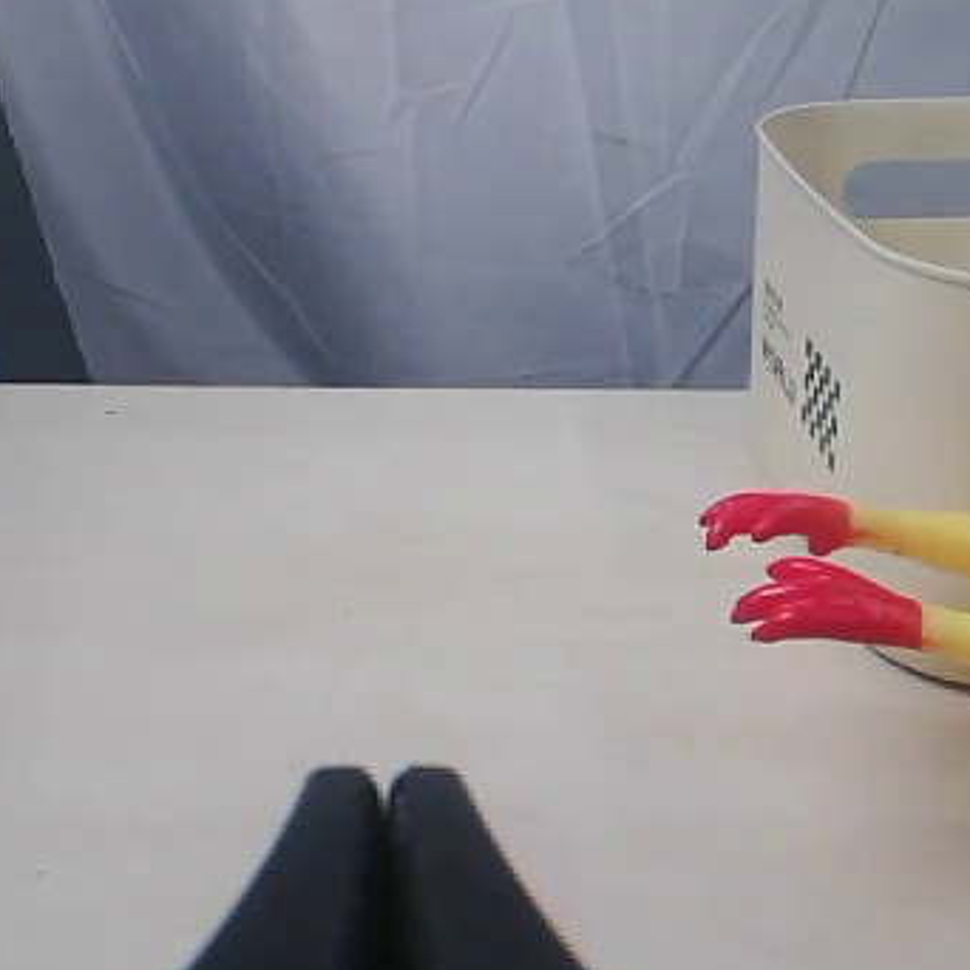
> Does the red feet at (758, 514) sit on the left-hand side of the gripper in this picture?
No
> Along the approach axis only, how far from the fingertips to the red feet at (758, 514)? Answer in millimetres.
Approx. 264 millimetres
